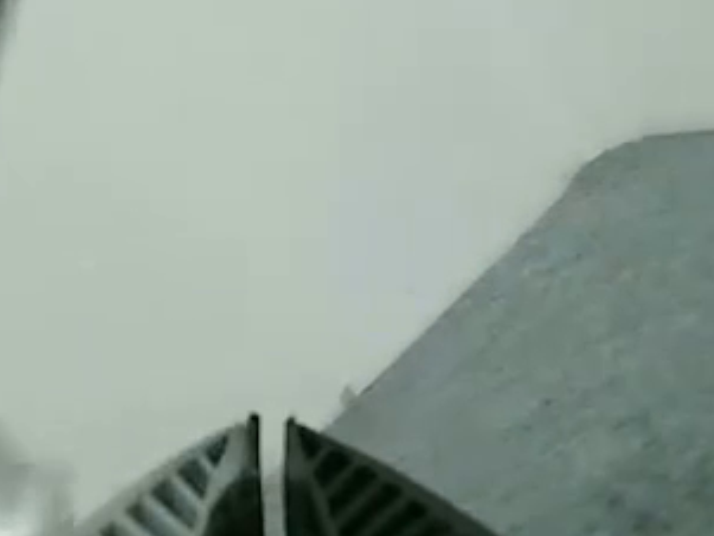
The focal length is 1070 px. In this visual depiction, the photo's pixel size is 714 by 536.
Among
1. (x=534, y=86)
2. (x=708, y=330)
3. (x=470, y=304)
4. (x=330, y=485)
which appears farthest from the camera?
(x=534, y=86)

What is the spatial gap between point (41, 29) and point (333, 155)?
7.43 inches

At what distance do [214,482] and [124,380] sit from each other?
0.46m

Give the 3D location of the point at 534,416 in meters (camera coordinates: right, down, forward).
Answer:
(0.087, 0.072, 0.519)

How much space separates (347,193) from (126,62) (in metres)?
0.16

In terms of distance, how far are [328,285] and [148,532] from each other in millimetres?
538

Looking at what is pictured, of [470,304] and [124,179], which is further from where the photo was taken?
[470,304]

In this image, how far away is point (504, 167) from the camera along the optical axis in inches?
29.48

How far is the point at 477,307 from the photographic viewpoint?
26.49 inches

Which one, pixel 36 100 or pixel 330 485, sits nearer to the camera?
pixel 330 485

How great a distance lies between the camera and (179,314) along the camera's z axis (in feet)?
1.90

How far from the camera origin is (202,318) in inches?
23.18

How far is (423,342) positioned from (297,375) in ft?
0.29

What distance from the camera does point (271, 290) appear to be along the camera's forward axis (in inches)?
24.31

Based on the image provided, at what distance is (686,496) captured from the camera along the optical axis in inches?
16.05

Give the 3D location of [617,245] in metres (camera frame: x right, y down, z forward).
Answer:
(0.159, -0.014, 0.648)

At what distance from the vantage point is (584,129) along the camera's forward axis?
80.3cm

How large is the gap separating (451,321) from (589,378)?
162 mm

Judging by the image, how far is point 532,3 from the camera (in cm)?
77.4

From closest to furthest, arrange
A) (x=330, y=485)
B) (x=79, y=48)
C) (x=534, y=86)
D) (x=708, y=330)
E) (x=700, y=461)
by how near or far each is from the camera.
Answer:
(x=330, y=485) < (x=700, y=461) < (x=708, y=330) < (x=79, y=48) < (x=534, y=86)

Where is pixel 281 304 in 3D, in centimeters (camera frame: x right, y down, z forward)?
(-4.4, 2.1, 62.1)

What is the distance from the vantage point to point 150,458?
22.04 inches

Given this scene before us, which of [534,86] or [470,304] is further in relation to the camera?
[534,86]
